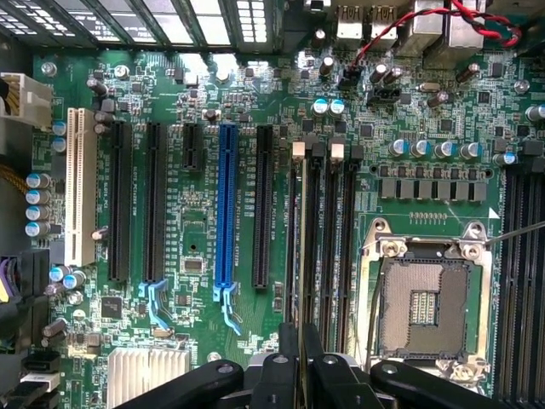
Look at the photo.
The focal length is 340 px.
### Estimate the camera's range to pixel (82, 147). Use cm.
17.9 cm

### Estimate the camera's range to the motherboard seen at (196, 213). Use cm.
19.5 cm

### Estimate the camera's range to pixel (187, 269). Use cm.
19.6 cm

### Estimate the camera's range to pixel (437, 54). Use cm.
17.6 cm

### Estimate the camera's range to pixel (458, 326). Use cm.
19.4 cm

### Estimate the camera's range to pixel (523, 251). Use cm.
19.2 cm

